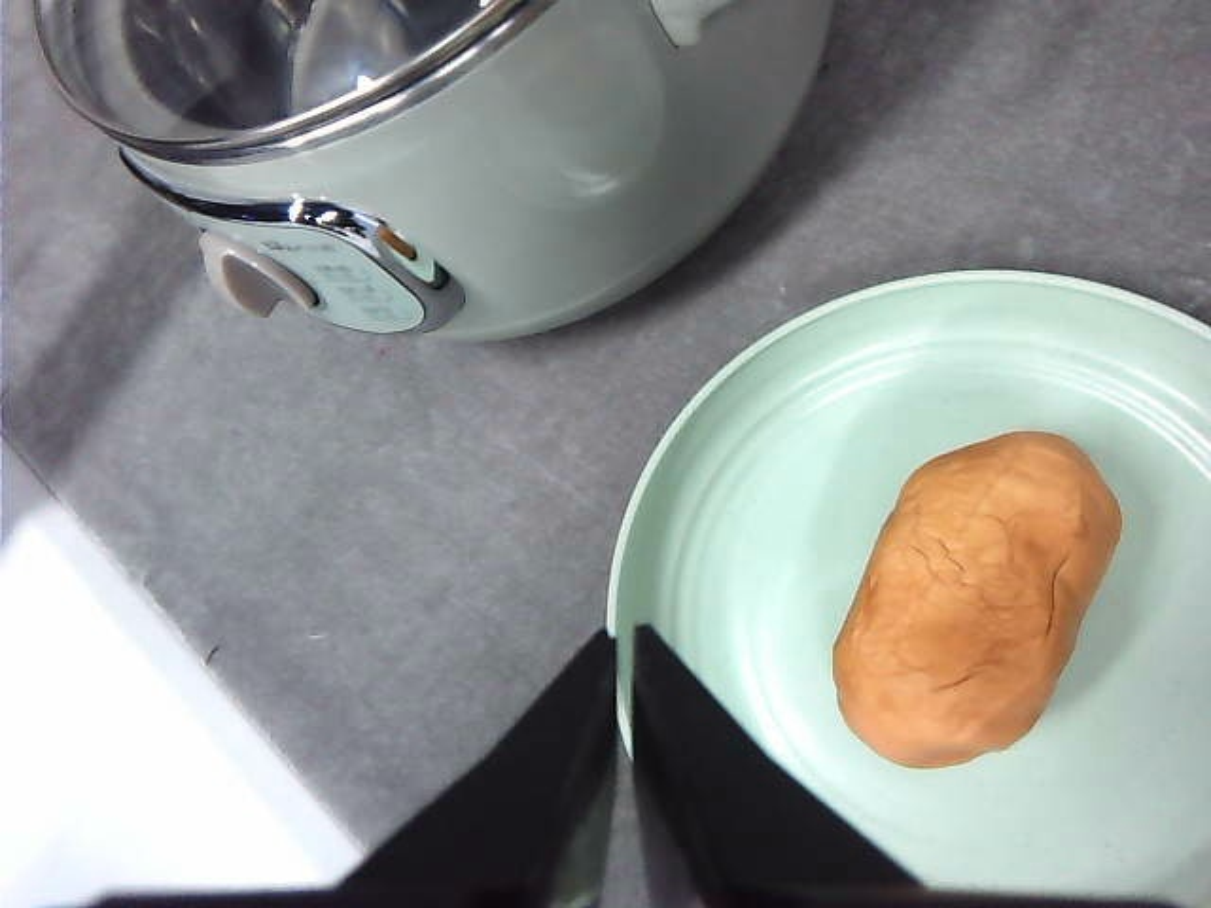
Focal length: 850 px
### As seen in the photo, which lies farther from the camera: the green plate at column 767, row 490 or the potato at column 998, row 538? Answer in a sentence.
Between the green plate at column 767, row 490 and the potato at column 998, row 538, the one lying at greater depth is the green plate.

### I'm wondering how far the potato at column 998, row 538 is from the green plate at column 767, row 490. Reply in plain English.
Straight-line distance, the green plate at column 767, row 490 to the potato at column 998, row 538: 89 millimetres.

